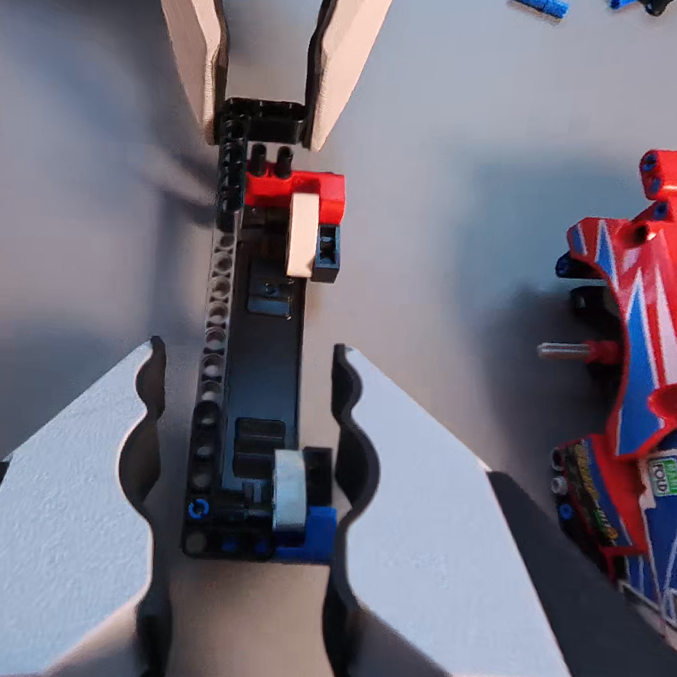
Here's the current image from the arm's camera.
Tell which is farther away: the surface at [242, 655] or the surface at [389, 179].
That would be the surface at [389, 179].

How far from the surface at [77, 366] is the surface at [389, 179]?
approx 13.1cm

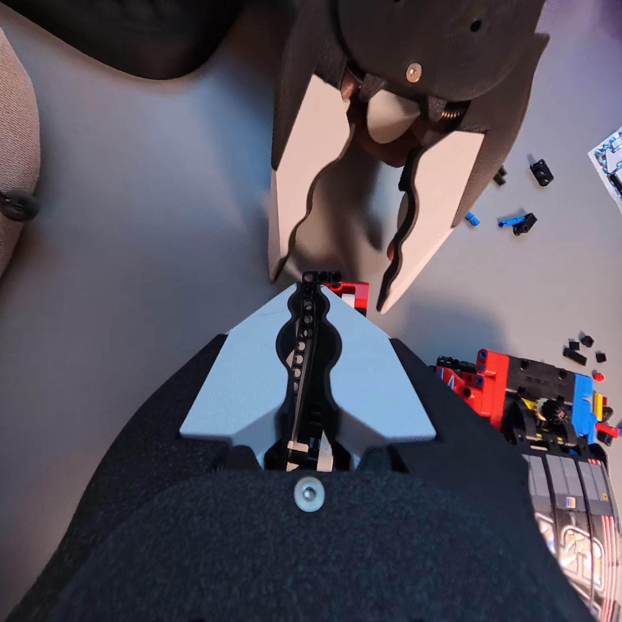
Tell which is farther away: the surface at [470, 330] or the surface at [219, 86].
That would be the surface at [470, 330].

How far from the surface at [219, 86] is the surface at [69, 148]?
approx 10.0cm

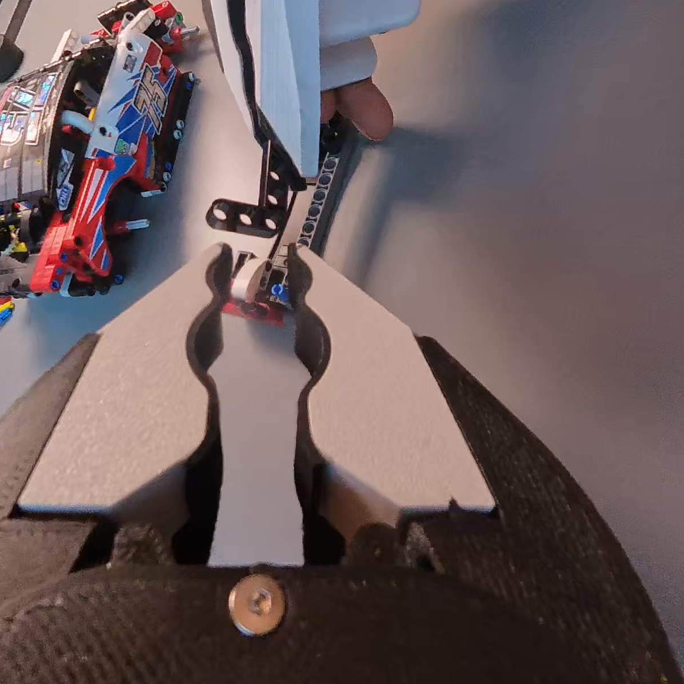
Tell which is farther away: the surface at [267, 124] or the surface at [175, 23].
That would be the surface at [175, 23].

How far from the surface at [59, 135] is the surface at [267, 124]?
approx 15.9cm

